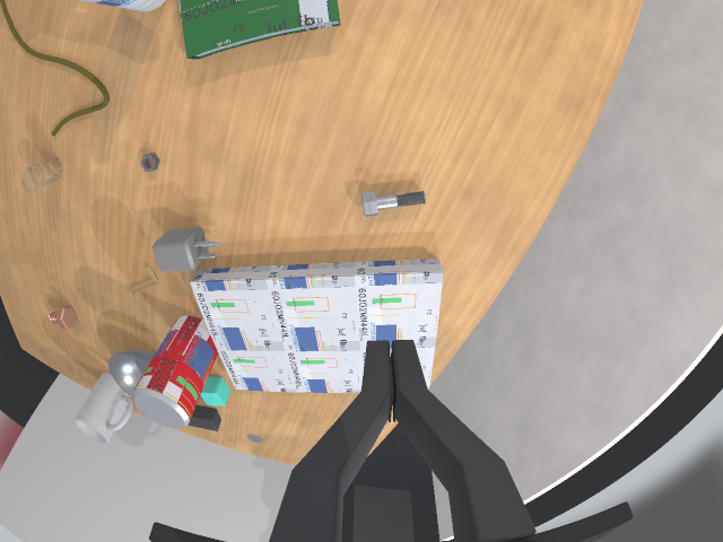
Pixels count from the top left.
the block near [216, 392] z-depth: 38 centimetres
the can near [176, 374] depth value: 28 centimetres
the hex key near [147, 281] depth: 32 centimetres
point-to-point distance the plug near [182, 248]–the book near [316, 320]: 15 centimetres
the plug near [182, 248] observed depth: 26 centimetres
